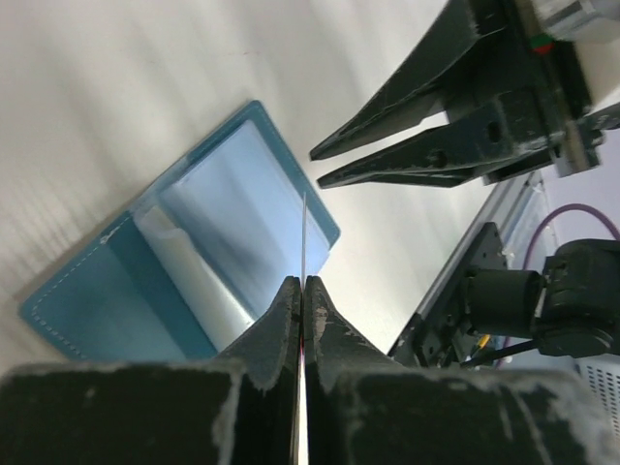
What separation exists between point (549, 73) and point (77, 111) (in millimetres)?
182

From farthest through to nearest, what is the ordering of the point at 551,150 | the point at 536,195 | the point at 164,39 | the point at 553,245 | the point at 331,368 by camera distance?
the point at 553,245 → the point at 536,195 → the point at 164,39 → the point at 551,150 → the point at 331,368

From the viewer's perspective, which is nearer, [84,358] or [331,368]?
[331,368]

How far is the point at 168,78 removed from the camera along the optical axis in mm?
205

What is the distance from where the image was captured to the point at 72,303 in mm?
158

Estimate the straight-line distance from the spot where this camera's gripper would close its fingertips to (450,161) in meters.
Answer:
0.082

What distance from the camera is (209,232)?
8.20 inches

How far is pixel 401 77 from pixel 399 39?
0.674 feet

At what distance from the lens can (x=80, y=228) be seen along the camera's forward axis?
0.175m

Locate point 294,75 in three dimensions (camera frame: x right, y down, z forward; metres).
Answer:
(-0.010, -0.101, 0.267)

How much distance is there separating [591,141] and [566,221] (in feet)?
1.902

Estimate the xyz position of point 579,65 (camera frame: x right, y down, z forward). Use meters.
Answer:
(0.088, -0.054, 0.135)

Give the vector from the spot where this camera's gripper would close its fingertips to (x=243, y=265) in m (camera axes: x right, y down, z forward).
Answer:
(-0.033, -0.001, 0.074)

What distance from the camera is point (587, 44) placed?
130 mm

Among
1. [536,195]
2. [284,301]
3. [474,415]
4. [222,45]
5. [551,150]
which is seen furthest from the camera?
[536,195]

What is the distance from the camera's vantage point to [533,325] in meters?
0.348

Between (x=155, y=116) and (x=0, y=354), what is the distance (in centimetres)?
11.8

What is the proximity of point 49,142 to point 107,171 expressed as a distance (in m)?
0.024

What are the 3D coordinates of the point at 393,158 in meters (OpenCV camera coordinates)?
(0.039, -0.034, 0.195)

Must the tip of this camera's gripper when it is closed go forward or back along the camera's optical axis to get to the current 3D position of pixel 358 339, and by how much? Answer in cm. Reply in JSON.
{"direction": "back", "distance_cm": 5.9}

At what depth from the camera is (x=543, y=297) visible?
34.2 centimetres

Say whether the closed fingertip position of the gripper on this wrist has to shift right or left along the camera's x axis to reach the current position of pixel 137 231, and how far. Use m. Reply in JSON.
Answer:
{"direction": "left", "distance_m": 0.073}

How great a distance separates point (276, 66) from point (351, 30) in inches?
3.51

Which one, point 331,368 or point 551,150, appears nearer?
point 331,368

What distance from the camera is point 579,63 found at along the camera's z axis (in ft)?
0.443

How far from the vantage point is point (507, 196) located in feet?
1.692

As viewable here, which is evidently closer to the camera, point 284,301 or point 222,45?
point 284,301
